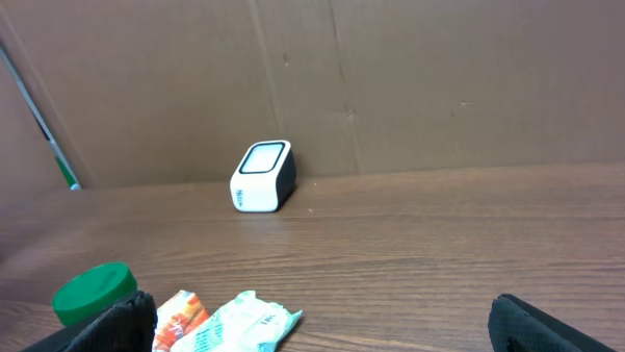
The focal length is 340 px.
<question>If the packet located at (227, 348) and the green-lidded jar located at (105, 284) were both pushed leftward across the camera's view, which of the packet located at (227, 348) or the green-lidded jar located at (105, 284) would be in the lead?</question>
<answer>the green-lidded jar</answer>
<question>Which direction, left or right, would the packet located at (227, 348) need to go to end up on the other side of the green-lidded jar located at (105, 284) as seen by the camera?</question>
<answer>left</answer>
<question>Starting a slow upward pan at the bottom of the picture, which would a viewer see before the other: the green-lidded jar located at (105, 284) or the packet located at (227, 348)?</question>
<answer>the packet</answer>
